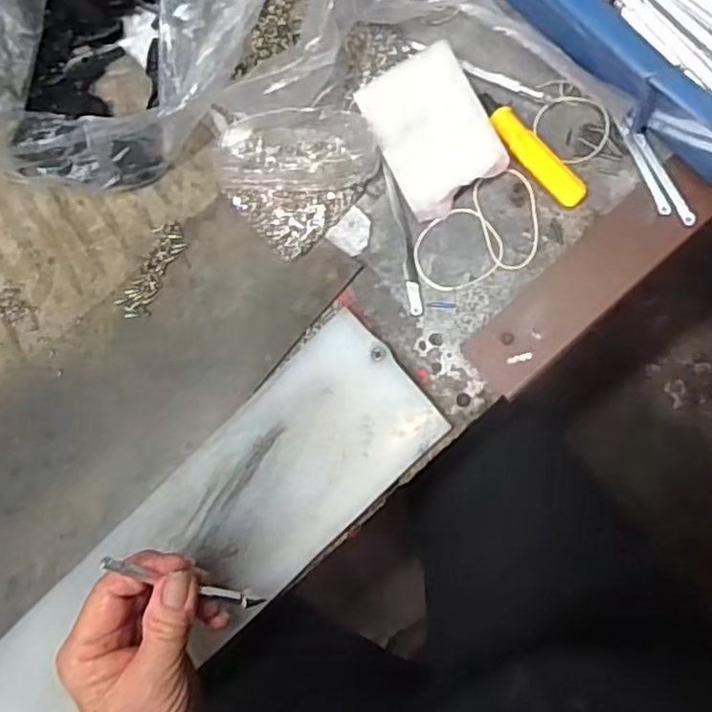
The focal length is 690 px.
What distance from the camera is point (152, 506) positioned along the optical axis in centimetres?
40.4

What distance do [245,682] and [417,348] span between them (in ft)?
1.004

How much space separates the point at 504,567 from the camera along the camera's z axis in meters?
0.473

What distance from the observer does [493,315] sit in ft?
1.275

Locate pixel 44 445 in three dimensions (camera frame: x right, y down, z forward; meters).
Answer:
(-0.195, 0.056, 0.431)

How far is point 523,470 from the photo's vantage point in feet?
1.607

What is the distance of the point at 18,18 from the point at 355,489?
0.352m

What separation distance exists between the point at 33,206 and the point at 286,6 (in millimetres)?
210

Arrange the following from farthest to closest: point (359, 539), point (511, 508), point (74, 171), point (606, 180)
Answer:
point (359, 539)
point (511, 508)
point (74, 171)
point (606, 180)

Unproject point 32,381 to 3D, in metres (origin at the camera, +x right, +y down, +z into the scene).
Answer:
(-0.205, 0.016, 0.436)

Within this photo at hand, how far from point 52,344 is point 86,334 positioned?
0.081 ft

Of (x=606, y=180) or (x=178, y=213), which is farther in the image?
(x=178, y=213)

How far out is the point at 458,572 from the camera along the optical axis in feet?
1.605

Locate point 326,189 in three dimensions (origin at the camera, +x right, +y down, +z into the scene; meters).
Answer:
(-0.017, -0.098, 0.403)

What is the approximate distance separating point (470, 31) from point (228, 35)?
0.145 metres

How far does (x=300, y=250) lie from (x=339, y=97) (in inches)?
3.73

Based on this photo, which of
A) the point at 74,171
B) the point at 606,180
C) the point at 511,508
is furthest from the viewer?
the point at 511,508

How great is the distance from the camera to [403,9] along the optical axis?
0.390 meters

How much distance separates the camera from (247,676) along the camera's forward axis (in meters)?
0.523

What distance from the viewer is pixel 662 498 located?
0.919 metres

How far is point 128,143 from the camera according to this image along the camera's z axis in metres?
0.408

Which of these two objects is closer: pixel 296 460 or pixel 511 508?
pixel 296 460

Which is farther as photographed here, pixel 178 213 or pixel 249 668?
pixel 249 668
